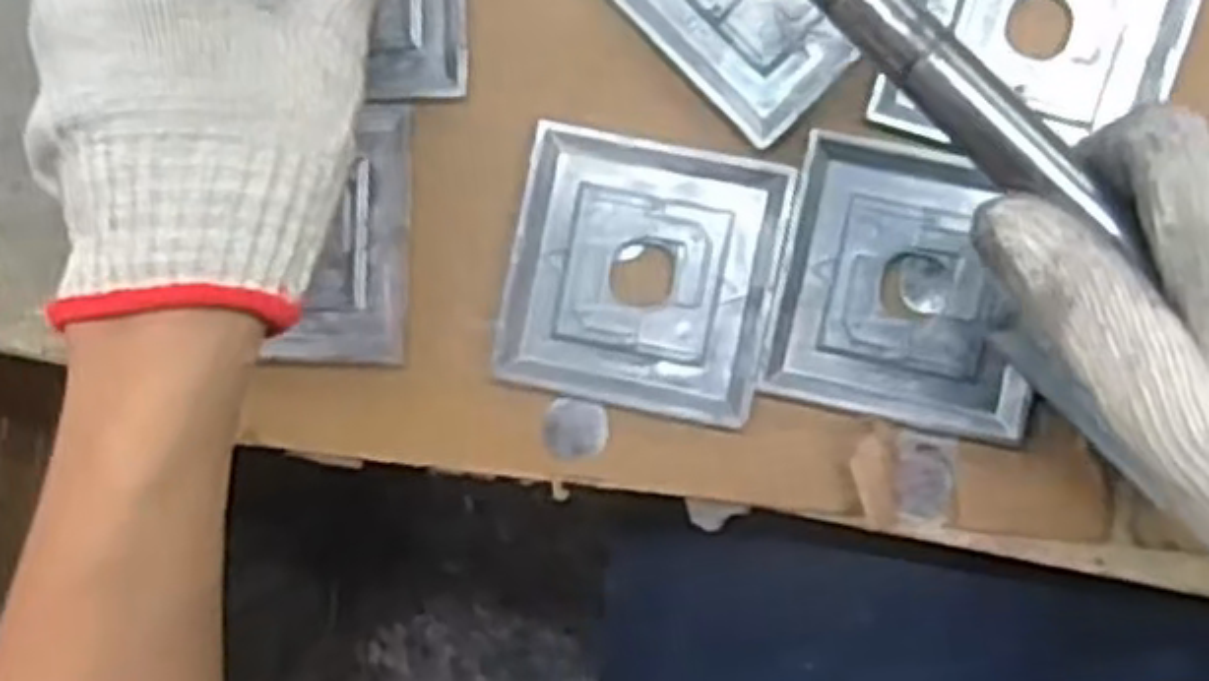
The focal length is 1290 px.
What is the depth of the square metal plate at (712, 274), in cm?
44.6
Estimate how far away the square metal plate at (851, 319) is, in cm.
43.3
